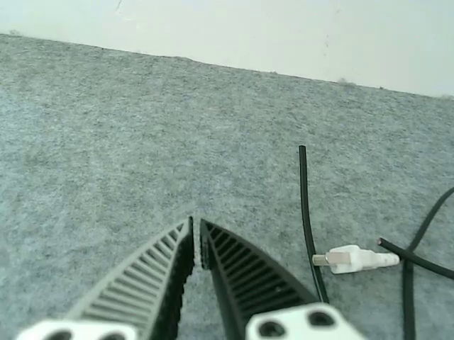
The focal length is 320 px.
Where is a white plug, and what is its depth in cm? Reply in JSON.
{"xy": [347, 258], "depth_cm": 18.1}
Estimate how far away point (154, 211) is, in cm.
21.4
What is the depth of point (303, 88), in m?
0.354
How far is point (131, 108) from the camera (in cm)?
29.5
